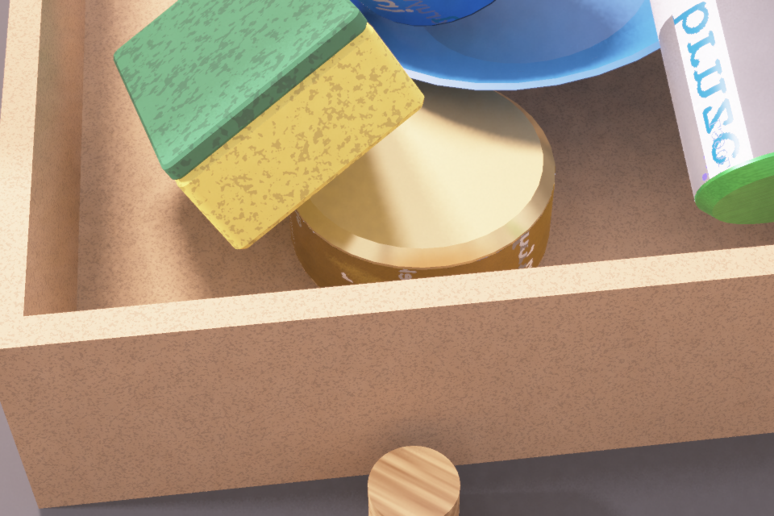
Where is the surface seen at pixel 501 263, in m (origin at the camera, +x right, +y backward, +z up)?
(0.035, -0.453, -0.002)

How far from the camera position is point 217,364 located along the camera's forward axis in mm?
387

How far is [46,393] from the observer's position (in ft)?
1.28

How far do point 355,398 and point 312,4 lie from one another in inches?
4.41

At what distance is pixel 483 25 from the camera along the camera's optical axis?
1.702 feet

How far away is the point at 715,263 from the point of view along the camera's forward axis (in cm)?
38.8

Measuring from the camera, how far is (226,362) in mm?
387

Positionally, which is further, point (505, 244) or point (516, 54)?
point (516, 54)

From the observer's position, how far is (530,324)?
15.35 inches

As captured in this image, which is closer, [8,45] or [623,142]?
[8,45]

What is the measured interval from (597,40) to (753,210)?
0.321ft

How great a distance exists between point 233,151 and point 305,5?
5.0cm

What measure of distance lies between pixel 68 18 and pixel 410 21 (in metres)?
0.12

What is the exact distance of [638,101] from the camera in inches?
20.97

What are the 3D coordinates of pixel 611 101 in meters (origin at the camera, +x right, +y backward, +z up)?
(0.080, -0.533, 0.056)

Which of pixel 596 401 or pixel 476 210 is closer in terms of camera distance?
pixel 596 401

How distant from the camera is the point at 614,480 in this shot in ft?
1.42
